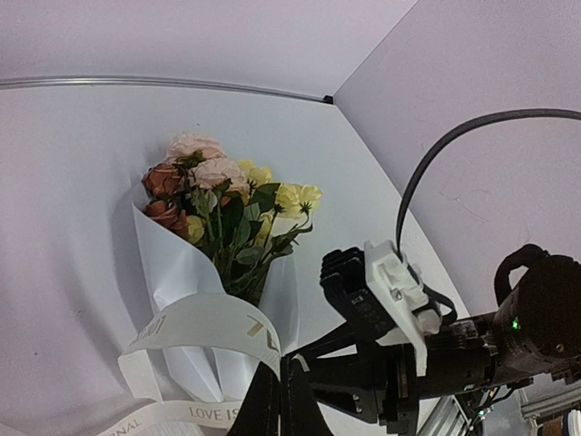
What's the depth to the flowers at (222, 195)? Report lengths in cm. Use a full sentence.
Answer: From the lens, the flowers at (222, 195) is about 36.3 centimeters away.
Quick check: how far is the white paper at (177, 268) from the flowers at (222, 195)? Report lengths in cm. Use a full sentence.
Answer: The white paper at (177, 268) and the flowers at (222, 195) are 14.3 centimeters apart.
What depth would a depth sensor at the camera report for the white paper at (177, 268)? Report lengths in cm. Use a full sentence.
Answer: The camera is separated from the white paper at (177, 268) by 23.6 centimeters.
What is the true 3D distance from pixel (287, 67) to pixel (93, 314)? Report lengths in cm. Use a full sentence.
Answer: The vector from pixel (287, 67) to pixel (93, 314) has a length of 63.8 centimeters.
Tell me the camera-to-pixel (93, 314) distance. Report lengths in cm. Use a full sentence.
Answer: Seen from the camera, pixel (93, 314) lies at a depth of 25.1 centimeters.
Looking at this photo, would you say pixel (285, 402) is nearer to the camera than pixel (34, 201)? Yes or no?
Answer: Yes.
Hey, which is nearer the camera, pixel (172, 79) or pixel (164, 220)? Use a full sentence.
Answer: Checking pixel (172, 79) against pixel (164, 220), the one with less depth is pixel (164, 220).
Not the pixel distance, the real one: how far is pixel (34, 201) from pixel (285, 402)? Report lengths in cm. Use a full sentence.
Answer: Taking depth into account, pixel (34, 201) and pixel (285, 402) are 34.6 centimeters apart.
